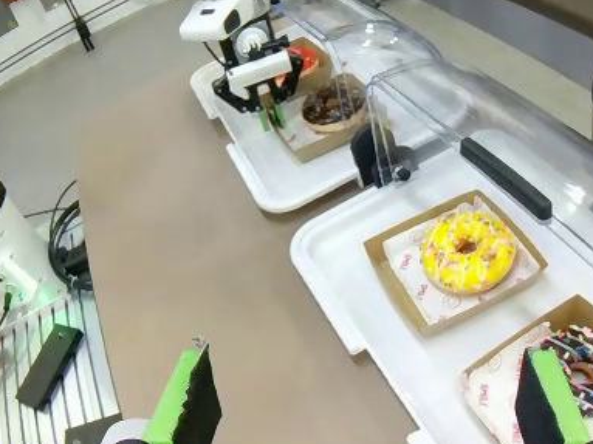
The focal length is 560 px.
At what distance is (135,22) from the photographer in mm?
3668

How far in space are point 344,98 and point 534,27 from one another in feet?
6.852

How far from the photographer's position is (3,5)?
11.147 ft

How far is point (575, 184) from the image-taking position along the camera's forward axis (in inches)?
14.70

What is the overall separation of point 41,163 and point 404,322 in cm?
258.7

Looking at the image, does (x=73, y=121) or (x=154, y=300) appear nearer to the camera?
(x=154, y=300)

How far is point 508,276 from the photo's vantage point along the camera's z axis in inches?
20.53

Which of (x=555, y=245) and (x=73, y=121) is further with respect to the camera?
(x=73, y=121)

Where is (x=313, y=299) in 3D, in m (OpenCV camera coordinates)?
(0.018, 0.083, 0.597)

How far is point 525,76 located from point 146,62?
2.082 metres

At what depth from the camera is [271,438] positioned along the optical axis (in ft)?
1.640

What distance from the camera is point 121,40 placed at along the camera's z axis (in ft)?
11.437

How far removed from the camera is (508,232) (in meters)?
0.535

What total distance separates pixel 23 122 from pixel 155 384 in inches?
119.46

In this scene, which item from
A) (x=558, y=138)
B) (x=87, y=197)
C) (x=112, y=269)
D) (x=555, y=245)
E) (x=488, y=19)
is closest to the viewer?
(x=558, y=138)

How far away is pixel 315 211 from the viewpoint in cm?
68.4

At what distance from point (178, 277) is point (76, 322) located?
1.034ft

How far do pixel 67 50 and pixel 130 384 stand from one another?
3751mm

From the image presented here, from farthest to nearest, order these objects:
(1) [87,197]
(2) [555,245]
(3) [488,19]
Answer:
(3) [488,19], (1) [87,197], (2) [555,245]

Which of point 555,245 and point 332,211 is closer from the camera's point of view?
point 555,245

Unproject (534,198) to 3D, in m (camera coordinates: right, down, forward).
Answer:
(0.154, -0.015, 0.341)

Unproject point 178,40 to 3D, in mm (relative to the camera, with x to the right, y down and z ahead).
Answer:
(-715, -1072, 3200)

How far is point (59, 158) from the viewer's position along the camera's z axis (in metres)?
2.637
